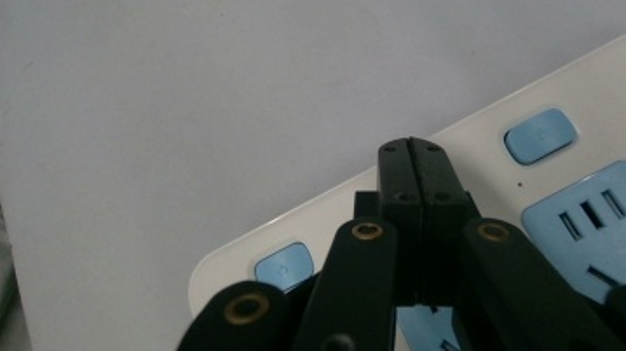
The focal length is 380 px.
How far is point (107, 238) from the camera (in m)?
0.160
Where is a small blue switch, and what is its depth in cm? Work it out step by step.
Location: (544, 133)
Edges: (510, 152), (569, 120)
Apparent size = sqrt((569 - 510)**2 + (152 - 120)**2) = 67 px
True size ~ 1.9 cm
Distance from the camera = focal length * true size / apparent size = 380 * 1.9 / 67 = 10.8 cm
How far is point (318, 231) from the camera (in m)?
0.113
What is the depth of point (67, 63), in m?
0.191
